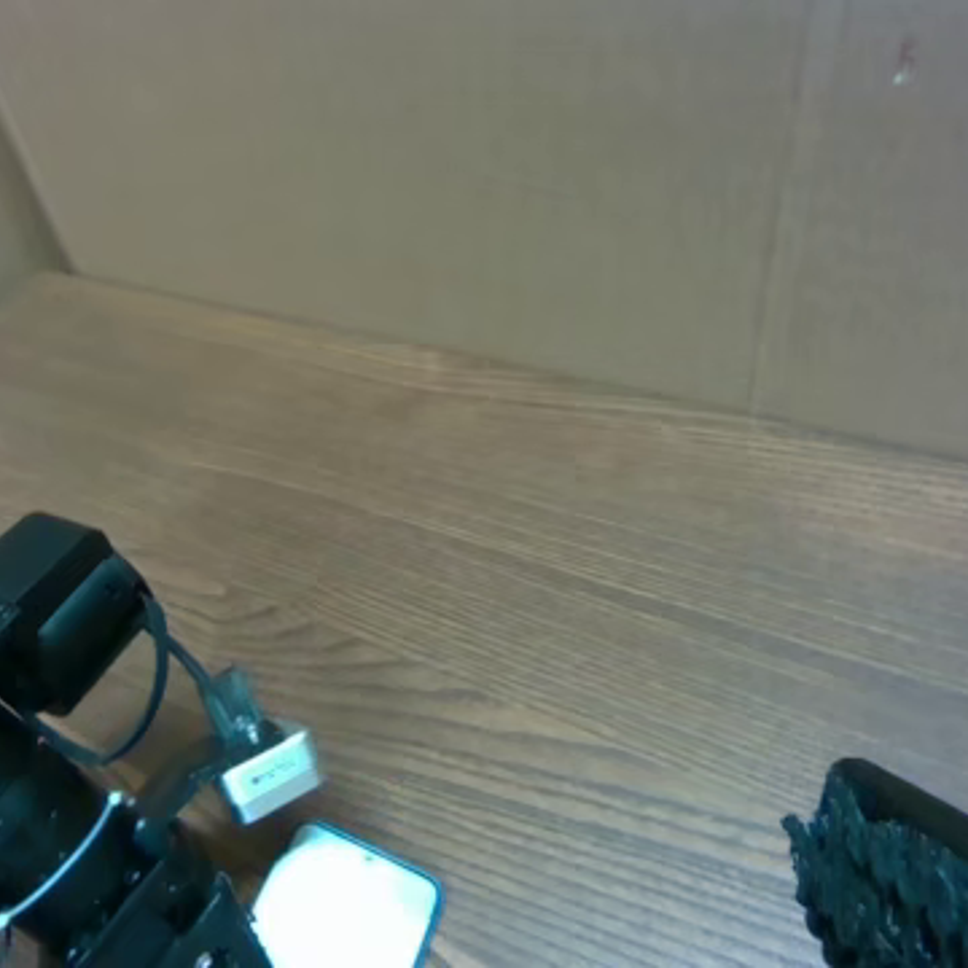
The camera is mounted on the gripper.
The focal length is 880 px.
Measure the sideways offset of the phone from the jaws. Give it in centimeters.

From here, 2.5 cm left.

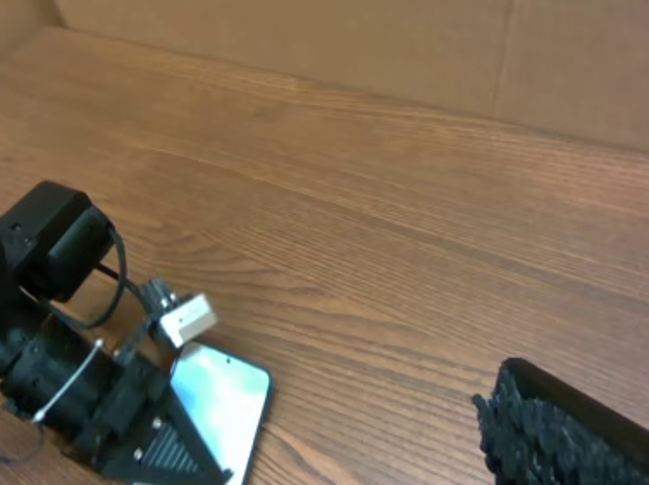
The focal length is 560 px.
Measure the sideways offset of the phone from the jaws. Give it in centimeters.

From here, 2.1 cm left.

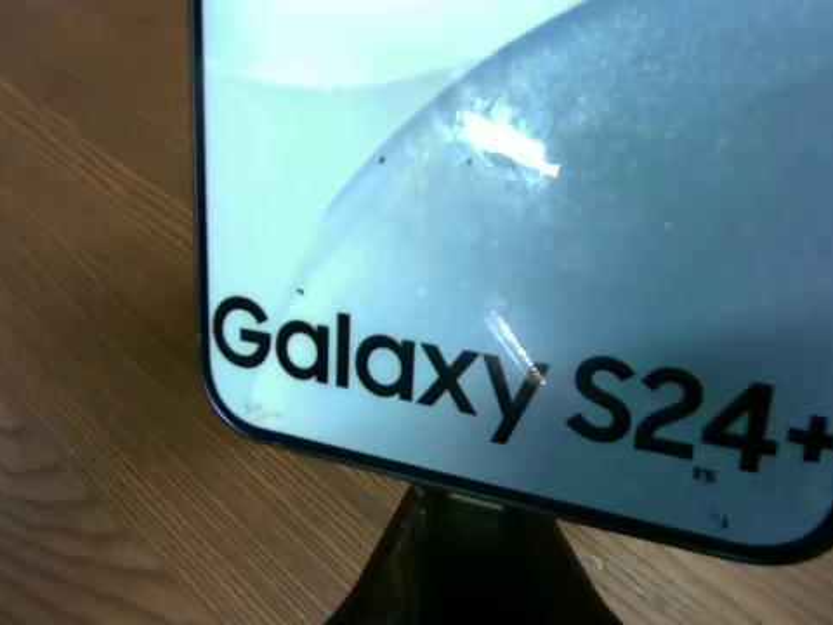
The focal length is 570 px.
Measure the sideways offset of the phone from the jaws. Give it in centimeters.

From here, 0.8 cm right.

